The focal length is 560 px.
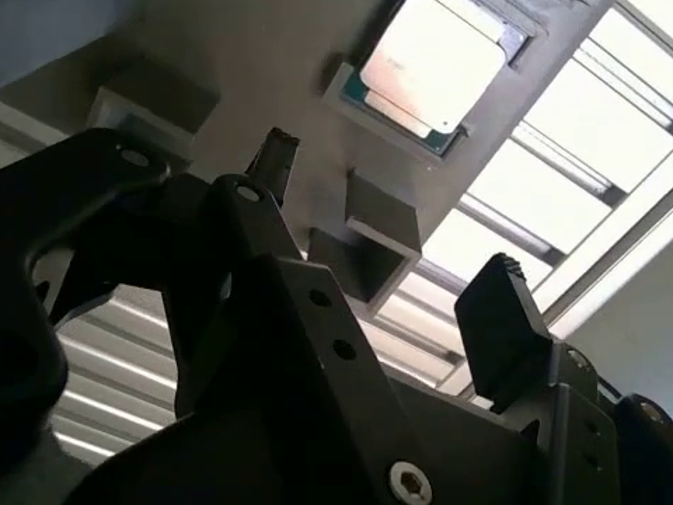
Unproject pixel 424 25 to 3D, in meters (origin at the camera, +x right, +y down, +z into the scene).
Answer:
(0.030, -0.078, 0.188)

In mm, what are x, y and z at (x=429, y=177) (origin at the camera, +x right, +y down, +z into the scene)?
(40, -32, 234)

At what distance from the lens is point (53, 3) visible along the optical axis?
126 mm

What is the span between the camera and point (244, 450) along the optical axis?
0.228ft

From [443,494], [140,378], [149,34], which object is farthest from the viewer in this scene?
[140,378]

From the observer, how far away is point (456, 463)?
0.078m

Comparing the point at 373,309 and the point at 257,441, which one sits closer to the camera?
the point at 257,441

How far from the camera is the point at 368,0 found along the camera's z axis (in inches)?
7.76

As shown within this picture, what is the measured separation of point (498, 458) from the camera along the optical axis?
8.3cm

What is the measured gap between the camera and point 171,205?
10.3 cm

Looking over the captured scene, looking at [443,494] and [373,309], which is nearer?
[443,494]

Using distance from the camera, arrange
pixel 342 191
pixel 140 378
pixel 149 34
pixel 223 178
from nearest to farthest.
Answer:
pixel 223 178, pixel 149 34, pixel 342 191, pixel 140 378

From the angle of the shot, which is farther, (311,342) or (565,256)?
(565,256)

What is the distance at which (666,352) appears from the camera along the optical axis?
1350 millimetres

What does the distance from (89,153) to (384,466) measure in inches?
2.81

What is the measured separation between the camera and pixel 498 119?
218 millimetres

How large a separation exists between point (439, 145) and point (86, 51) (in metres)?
0.140

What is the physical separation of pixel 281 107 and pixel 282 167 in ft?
0.321

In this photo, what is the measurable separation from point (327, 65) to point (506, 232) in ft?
0.378

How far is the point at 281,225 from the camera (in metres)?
0.102

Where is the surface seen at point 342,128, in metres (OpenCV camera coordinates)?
(0.003, -0.050, 0.224)

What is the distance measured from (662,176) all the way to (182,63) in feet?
0.686

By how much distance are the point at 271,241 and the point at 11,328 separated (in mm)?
43
